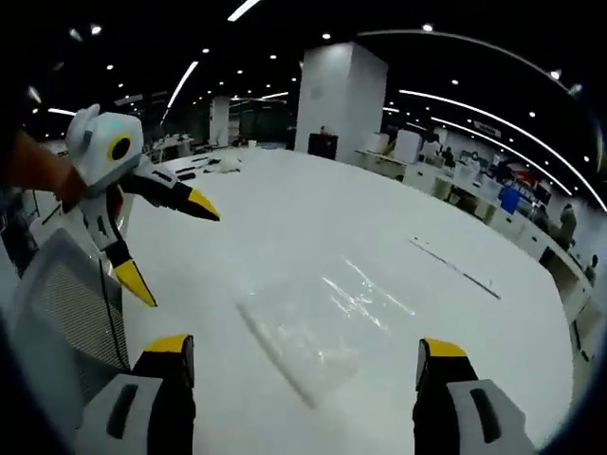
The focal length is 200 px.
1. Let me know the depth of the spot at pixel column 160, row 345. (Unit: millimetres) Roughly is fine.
70 millimeters.
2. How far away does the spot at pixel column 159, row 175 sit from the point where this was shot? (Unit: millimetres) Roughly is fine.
170 millimeters.
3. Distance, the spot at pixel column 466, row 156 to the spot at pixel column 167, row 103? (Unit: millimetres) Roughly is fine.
8634 millimeters.
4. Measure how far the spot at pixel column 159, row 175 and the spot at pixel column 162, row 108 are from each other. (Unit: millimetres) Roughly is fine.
6230 millimeters.
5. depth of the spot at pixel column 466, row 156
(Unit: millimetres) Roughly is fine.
3989 millimeters.
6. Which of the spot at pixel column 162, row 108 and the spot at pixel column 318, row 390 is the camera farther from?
The spot at pixel column 162, row 108.
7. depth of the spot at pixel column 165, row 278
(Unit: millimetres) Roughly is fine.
273 millimeters.
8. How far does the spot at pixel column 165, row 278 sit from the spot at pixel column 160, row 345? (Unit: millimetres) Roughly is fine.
261 millimeters.
